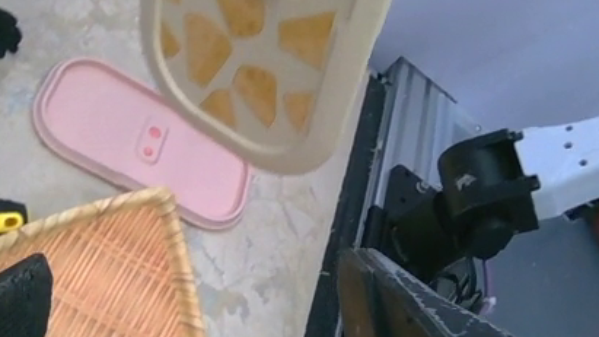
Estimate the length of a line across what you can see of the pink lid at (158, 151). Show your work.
True span ≈ 18.8 cm
Opposite edges: (41, 86), (245, 199)
Apparent span = √((245 - 41)² + (199 - 86)²) = 233 px
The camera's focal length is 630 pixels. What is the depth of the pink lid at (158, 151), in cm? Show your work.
Distance = focal length · true span / apparent span = 630 · 18.8 / 233 = 50.8 cm
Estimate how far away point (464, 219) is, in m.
0.521
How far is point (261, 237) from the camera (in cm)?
52.9
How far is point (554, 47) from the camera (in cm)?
74.3
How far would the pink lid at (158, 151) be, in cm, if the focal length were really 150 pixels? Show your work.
Distance = focal length · true span / apparent span = 150 · 18.8 / 233 = 12.1 cm
